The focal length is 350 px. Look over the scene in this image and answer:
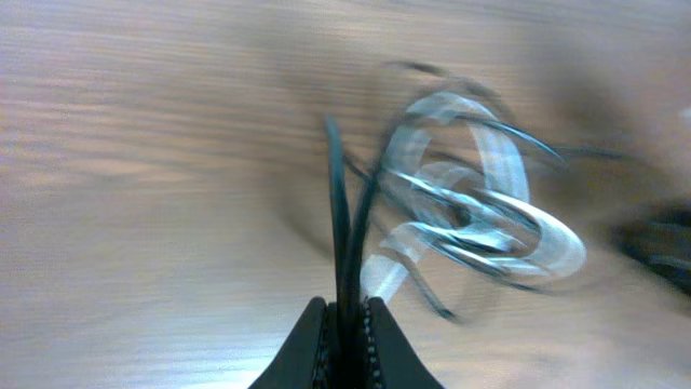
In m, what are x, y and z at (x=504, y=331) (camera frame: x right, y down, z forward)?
(0.151, 0.132, 0.338)

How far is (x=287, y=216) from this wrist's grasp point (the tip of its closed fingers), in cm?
22.5

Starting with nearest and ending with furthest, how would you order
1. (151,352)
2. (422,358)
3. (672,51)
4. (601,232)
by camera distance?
(151,352) < (422,358) < (601,232) < (672,51)

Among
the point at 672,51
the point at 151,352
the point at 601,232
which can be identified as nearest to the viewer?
the point at 151,352

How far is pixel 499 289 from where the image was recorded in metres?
0.35

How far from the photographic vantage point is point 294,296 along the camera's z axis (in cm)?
29.7

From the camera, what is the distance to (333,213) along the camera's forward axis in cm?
32.6

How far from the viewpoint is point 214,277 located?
0.934ft

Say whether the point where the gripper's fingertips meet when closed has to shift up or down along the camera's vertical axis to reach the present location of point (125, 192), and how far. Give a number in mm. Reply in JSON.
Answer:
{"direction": "up", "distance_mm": 36}

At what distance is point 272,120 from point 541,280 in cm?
31.9

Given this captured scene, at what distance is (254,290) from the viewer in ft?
0.95

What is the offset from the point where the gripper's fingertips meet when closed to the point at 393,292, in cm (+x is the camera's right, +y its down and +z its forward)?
(4.2, 5.4, 22.3)

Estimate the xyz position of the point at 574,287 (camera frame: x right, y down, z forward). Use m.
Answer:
(0.243, 0.099, 0.373)

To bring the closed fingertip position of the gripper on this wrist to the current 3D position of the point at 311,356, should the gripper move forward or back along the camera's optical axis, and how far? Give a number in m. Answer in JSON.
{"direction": "back", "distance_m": 0.031}

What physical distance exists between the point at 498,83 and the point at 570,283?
0.24 metres

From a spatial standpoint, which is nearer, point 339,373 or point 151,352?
point 339,373

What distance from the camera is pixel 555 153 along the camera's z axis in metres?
0.42

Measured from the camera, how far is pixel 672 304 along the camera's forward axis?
0.40 meters

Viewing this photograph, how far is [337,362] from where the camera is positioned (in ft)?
0.27

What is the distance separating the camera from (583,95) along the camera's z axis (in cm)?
45.8

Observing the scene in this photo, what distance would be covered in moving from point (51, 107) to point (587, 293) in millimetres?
542

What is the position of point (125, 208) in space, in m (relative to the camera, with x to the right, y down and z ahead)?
(-0.180, 0.010, 0.281)

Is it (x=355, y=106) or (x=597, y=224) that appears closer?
(x=355, y=106)

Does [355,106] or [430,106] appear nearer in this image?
[355,106]

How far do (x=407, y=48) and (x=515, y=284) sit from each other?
11.12 inches

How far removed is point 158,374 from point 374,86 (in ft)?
1.06

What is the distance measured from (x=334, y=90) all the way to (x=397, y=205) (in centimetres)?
13.5
